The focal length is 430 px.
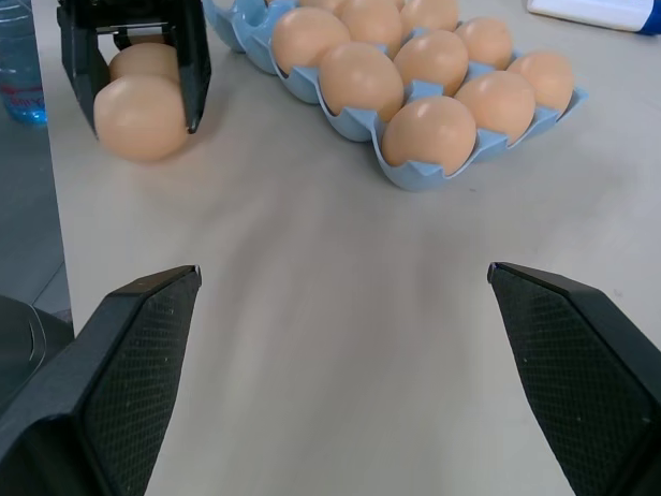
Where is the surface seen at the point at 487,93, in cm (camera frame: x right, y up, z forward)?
(8.1, 8.0, 21.9)

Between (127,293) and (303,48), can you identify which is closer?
(127,293)

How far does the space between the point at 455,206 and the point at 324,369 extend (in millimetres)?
118

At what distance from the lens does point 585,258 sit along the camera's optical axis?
0.213m

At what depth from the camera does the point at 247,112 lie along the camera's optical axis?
0.264 meters

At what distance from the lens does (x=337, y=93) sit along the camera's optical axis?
218 millimetres

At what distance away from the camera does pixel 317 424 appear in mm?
149

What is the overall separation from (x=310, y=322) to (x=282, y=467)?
0.180 ft

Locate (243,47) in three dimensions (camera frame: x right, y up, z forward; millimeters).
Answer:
(-59, 136, 284)

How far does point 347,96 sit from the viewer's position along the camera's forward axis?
0.712ft

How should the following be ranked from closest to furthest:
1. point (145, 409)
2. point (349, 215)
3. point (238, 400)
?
point (145, 409) < point (238, 400) < point (349, 215)

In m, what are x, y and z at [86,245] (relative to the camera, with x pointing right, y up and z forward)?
(-0.111, 0.001, 0.190)

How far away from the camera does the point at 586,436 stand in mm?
68

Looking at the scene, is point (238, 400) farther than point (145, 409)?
Yes

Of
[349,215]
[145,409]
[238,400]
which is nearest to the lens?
[145,409]

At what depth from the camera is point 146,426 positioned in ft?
0.230

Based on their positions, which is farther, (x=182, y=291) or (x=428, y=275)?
(x=428, y=275)

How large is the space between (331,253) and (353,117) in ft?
0.236

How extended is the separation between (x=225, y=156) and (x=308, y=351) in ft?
0.412

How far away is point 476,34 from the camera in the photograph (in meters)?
0.262

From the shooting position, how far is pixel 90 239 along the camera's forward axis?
19.2 centimetres

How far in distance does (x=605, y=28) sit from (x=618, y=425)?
48.4 centimetres

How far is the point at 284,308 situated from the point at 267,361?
0.93 inches
